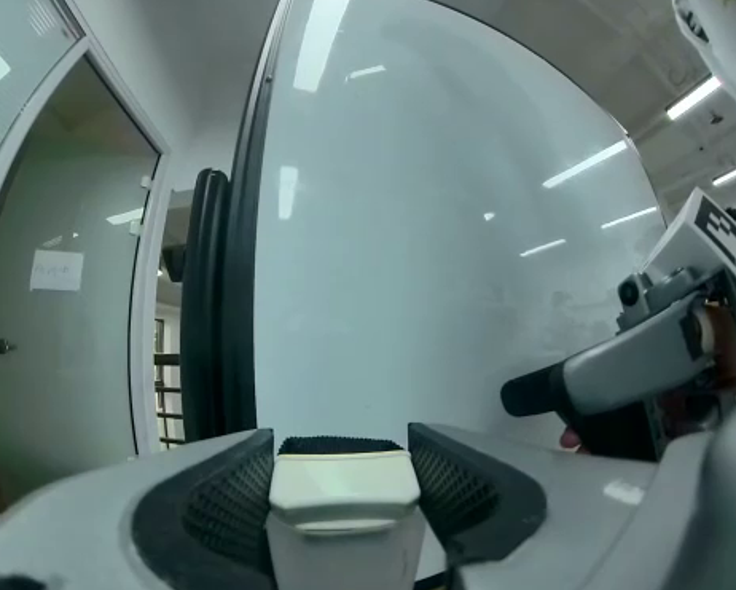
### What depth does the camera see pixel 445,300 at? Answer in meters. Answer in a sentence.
From where the picture was taken, pixel 445,300 is about 0.167 m away.

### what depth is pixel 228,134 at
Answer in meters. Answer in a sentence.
Pixel 228,134 appears at a camera distance of 1.390 m.

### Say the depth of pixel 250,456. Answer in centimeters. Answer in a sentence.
In camera coordinates, pixel 250,456 has a depth of 6.3 cm.

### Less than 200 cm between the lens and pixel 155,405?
Yes

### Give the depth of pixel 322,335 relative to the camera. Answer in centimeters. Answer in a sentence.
The camera is separated from pixel 322,335 by 13.7 cm.

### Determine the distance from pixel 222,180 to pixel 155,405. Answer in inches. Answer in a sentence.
Pixel 222,180 and pixel 155,405 sit about 63.3 in from each other.

